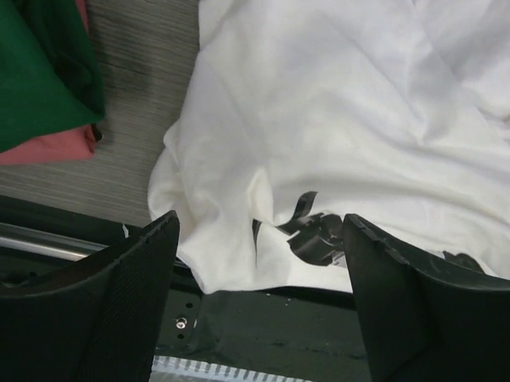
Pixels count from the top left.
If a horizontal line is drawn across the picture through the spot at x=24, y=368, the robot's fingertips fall above it.
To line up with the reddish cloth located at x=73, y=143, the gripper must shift left.
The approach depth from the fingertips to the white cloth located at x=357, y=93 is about 12.5 cm.
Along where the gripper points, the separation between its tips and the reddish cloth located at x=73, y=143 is 8.9 cm.
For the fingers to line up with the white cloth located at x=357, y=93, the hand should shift 6.9 cm to the right.
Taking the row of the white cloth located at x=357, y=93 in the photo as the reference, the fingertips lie below it.
